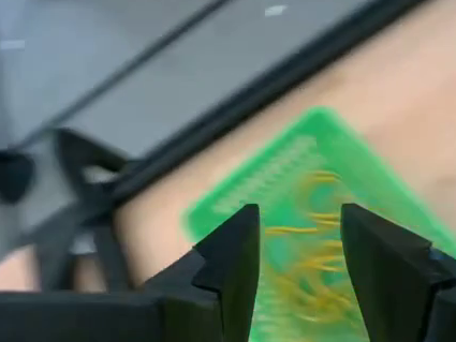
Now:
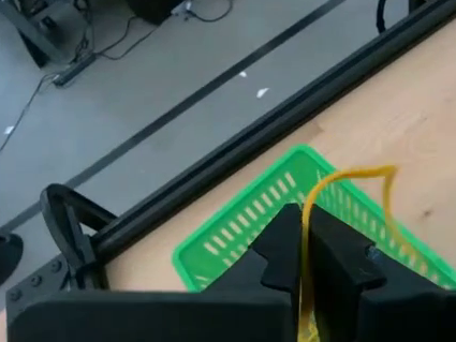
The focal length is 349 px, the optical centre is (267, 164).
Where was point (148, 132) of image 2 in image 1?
[155, 49]
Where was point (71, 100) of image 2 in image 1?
[72, 11]
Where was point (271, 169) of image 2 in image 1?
[284, 133]
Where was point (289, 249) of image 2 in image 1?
on the gripper
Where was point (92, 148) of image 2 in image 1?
[99, 65]
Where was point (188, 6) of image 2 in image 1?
out of view
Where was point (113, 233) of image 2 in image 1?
[123, 179]
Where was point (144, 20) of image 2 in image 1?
out of view
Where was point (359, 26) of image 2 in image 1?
out of view
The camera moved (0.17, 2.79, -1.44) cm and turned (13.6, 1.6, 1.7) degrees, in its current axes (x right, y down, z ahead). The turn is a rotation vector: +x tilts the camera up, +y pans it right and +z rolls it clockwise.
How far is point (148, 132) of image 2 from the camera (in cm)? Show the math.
Same point in image 1: (155, 49)
Lens distortion: small
Without the rotation = (155, 49) rotated by (-13.6, -1.6, -1.7) degrees = (148, 138)
Parallax in y = 138 - 132 = 6 px, too small to triangulate
Estimated depth ≈ 164.2 cm
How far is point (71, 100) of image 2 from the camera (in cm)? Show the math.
Same point in image 1: (72, 11)
Lens distortion: small
Without the rotation = (72, 11) rotated by (-13.6, -1.6, -1.7) degrees = (70, 106)
Parallax in y = 106 - 100 = 6 px, too small to triangulate
Estimated depth ≈ 199.0 cm
